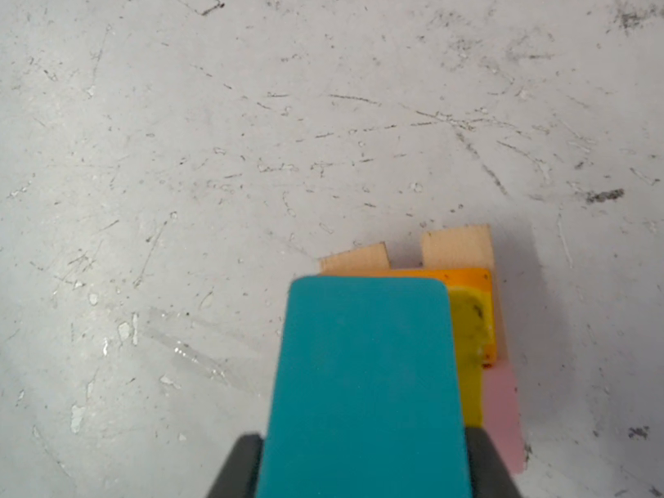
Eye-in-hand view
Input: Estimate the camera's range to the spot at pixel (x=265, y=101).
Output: The spot at pixel (x=265, y=101) is at a depth of 23.4cm.
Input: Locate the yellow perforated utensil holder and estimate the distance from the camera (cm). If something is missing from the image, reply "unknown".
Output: unknown
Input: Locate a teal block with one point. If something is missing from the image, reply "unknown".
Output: (x=368, y=416)
